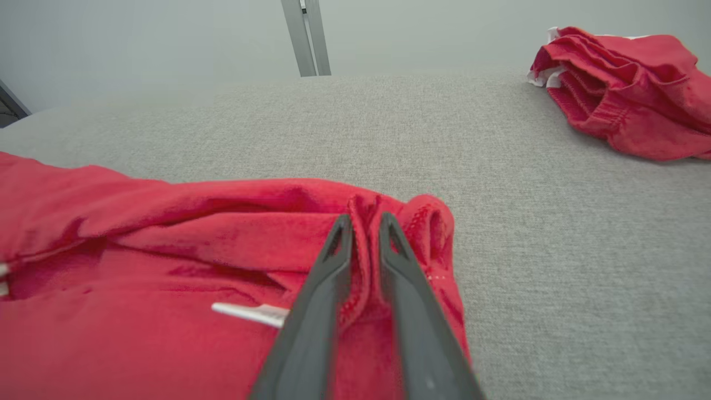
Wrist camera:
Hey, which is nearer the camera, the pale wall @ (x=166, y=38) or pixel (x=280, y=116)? pixel (x=280, y=116)
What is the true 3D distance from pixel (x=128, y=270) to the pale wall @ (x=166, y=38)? 74.8 cm
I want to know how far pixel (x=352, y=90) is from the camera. 30.7 cm
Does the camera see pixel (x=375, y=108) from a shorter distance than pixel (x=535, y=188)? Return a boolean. false
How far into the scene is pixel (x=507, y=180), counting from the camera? 17.9 cm
